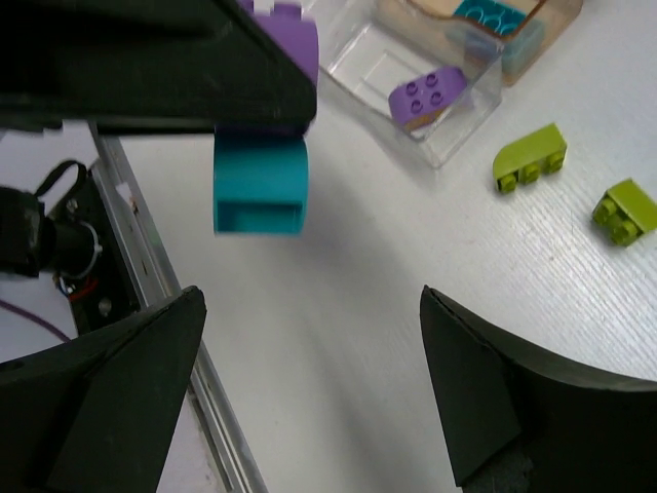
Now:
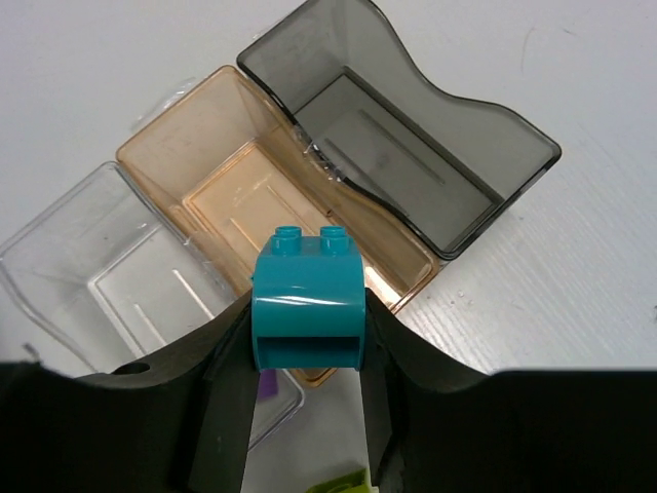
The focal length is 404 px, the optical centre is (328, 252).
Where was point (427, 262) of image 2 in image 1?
out of view
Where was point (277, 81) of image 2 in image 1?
out of view
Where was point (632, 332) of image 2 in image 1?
out of view
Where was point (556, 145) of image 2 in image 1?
out of view
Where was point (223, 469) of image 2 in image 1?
on the gripper
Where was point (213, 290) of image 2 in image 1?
[413, 56]
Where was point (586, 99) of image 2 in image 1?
out of view
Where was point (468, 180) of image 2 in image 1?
out of view
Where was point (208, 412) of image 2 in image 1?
on the gripper
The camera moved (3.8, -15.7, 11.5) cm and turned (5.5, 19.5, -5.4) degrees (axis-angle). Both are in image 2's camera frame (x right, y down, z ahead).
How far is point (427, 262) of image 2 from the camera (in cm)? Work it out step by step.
Match in image 1: out of view, so can't triangulate
Estimated depth ≈ 18.2 cm
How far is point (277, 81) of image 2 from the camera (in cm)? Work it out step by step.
Match in image 1: out of view, so can't triangulate
Estimated depth ≈ 25.0 cm
